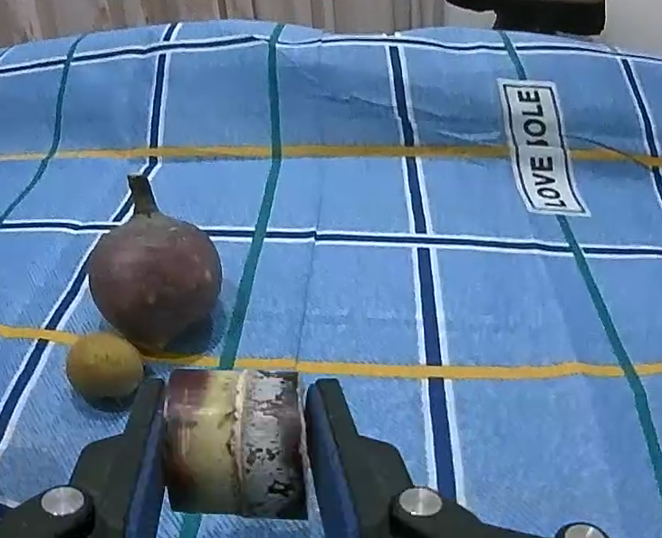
> Estimate the distance that separates the surface at 587,147 and the blue checked tablecloth at pixel 501,308.
A) 0.142 m B) 0.088 m
A
> Answer this for the image: the blue checked tablecloth at pixel 501,308 closer to the camera than the surface at 384,47?
A) No B) Yes
B
> Please report the distance between the lens and the surface at 244,152.
A) 0.319 m B) 0.466 m C) 0.150 m D) 0.219 m
A
> Work out how far the surface at 587,147 is from the camera's viewpoint.
A) 0.296 m B) 0.613 m C) 0.426 m
A
> Taking depth into account, what's the distance between the surface at 378,405 and the surface at 497,457?
A) 0.087 m B) 0.044 m
B
> Tell me the distance from the viewpoint to the surface at 378,405.
A) 0.684 m B) 0.353 m C) 0.182 m D) 0.094 m
C
> Compare the surface at 497,457 with the surface at 270,206: which one is closer to the camera?
A) the surface at 497,457 B) the surface at 270,206
A
> What distance is the surface at 474,482 from the camera at?
A) 0.156 m B) 0.015 m C) 0.072 m D) 0.033 m
A
